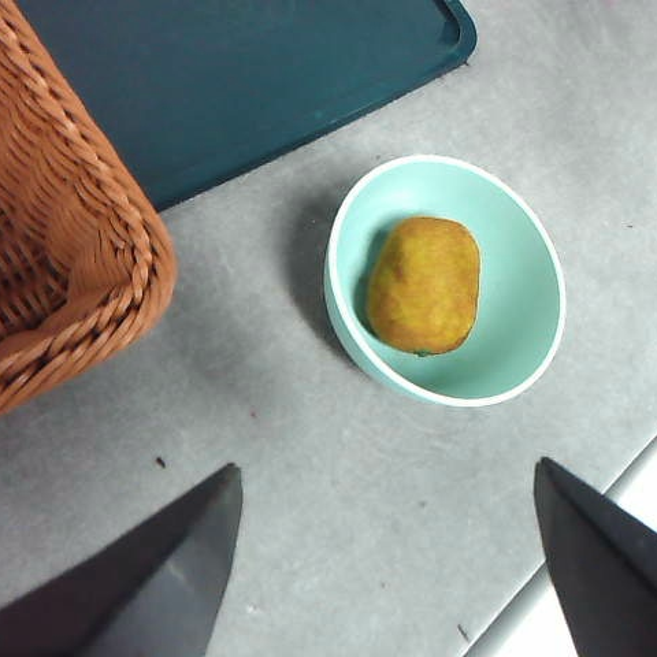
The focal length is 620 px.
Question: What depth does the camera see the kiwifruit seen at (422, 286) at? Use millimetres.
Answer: I'd say 286 mm.

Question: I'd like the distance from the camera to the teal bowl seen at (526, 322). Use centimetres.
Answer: I'd estimate 31.3 cm.

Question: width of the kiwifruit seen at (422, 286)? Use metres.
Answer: The kiwifruit seen at (422, 286): about 0.054 m.

